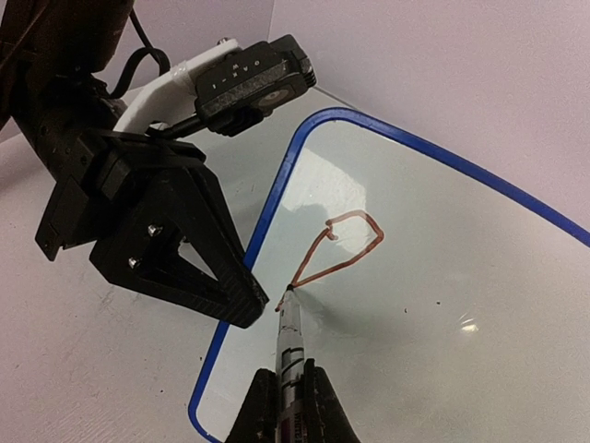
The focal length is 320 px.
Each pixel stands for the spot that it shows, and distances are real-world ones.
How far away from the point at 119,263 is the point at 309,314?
92 millimetres

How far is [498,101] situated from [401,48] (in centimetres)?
19.9

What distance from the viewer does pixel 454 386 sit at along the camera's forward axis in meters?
0.12

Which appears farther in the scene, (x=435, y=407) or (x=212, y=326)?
(x=212, y=326)

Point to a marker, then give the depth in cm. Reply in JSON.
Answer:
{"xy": [290, 341], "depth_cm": 10.6}

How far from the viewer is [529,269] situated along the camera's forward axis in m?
0.11

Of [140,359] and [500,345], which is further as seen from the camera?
[140,359]

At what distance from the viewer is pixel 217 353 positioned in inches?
6.24

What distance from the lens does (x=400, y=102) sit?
0.56 metres

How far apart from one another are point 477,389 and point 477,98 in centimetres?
49.3

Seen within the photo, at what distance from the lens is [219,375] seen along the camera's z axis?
0.16 meters

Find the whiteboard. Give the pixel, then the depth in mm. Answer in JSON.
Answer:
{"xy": [442, 305], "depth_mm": 123}

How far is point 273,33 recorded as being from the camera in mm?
690

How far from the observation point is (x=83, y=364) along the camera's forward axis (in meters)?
0.20

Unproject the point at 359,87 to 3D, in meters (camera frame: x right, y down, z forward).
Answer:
(0.145, -0.275, 0.605)

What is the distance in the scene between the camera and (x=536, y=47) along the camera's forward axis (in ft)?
1.09

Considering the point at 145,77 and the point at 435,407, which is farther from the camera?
the point at 145,77

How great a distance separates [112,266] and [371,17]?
602 millimetres

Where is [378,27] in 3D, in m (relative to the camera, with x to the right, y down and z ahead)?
(0.170, -0.365, 0.507)
